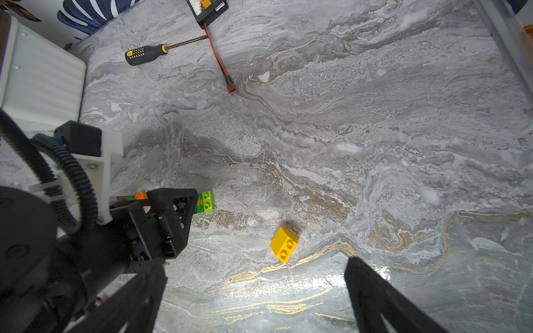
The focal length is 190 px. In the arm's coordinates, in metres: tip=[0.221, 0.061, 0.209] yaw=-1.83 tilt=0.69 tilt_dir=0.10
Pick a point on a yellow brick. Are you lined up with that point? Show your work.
Yellow brick: pixel (284, 244)
Going straight down, the gripper lands at: (296, 222)
Gap right in the picture ≈ -0.014 m
Gap up in the picture ≈ -0.025 m
Picture right, in the arm's axes = (cos(yaw), sin(yaw)) = (cos(-1.83), sin(-1.83)) = (-0.256, -0.967)
Picture up, in the arm's axes = (-sin(yaw), cos(yaw)) = (0.967, -0.256)
Move = gap right * picture right + gap up * picture up = -0.014 * (-0.256, -0.967) + (-0.025) * (0.967, -0.256) = (-0.021, 0.020) m
Target = tip + move = (0.221, 0.061) + (-0.021, 0.020) = (0.200, 0.081) m
Distance to move = sqrt((-0.021)^2 + 0.020^2) = 0.029 m
Lined up (within 0.02 m)? 0.029 >= 0.02, so no
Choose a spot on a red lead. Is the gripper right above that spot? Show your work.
Red lead: pixel (219, 57)
Going straight down, the gripper lands at: (296, 222)
Gap right in the picture ≈ -0.141 m
Gap up in the picture ≈ 0.286 m
Picture right, in the arm's axes = (cos(yaw), sin(yaw)) = (cos(-1.83), sin(-1.83)) = (-0.256, -0.967)
Picture up, in the arm's axes = (-sin(yaw), cos(yaw)) = (0.967, -0.256)
Move = gap right * picture right + gap up * picture up = -0.141 * (-0.256, -0.967) + 0.286 * (0.967, -0.256) = (0.313, 0.063) m
Target = tip + move = (0.221, 0.061) + (0.313, 0.063) = (0.534, 0.124) m
Distance to move = sqrt(0.313^2 + 0.063^2) = 0.319 m
Lined up (within 0.02 m)? 0.319 >= 0.02, so no
